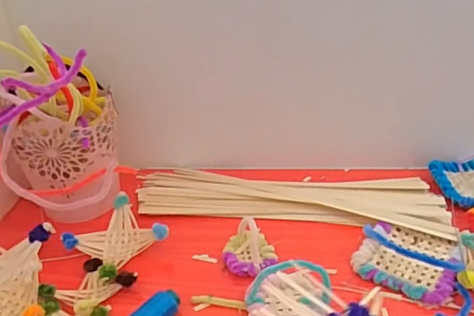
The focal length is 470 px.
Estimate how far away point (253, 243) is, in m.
0.466
